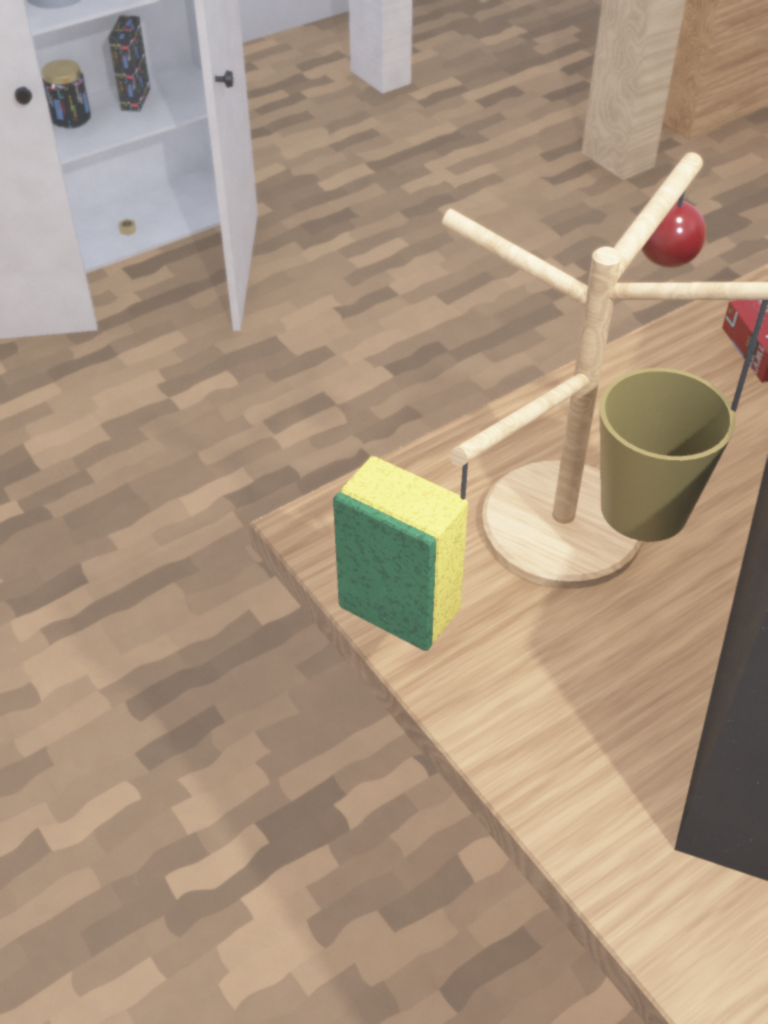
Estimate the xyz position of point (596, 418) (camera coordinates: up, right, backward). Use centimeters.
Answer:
(7.1, 16.0, -90.6)

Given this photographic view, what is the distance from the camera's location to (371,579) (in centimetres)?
64.2

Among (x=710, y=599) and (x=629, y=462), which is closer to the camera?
(x=629, y=462)

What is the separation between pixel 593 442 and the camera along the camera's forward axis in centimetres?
88.8

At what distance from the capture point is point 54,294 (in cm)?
222.4

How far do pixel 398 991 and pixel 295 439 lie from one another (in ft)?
3.191

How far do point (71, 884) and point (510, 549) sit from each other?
3.304 feet

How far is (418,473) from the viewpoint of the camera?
0.867 metres

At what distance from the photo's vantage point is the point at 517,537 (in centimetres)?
80.8

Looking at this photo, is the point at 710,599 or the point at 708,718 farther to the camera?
the point at 710,599

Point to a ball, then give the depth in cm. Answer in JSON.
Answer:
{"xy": [676, 238], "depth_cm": 75.4}

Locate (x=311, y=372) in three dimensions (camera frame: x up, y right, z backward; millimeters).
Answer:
(258, -134, -2221)

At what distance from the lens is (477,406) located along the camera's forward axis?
2.160 m

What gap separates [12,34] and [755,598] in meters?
1.668

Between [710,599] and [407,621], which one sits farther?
[710,599]

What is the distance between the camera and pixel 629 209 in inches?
101.33

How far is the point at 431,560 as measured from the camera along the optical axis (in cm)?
60.1

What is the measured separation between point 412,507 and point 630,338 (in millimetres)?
428
